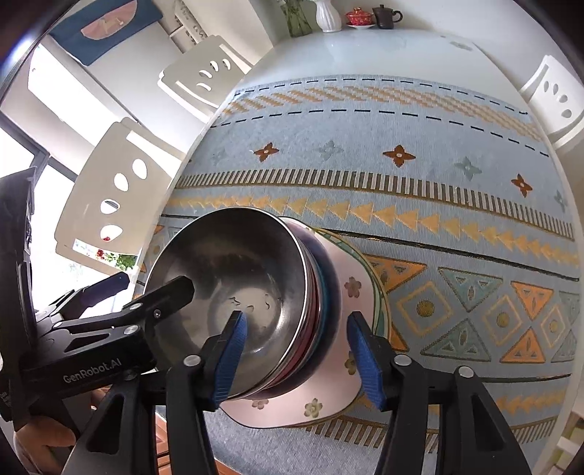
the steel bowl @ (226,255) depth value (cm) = 16
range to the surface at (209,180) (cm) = 35
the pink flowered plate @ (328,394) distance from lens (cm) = 15
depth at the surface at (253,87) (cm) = 42
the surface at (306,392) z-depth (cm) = 16
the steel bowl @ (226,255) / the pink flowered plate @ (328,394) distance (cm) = 13
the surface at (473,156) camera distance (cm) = 22
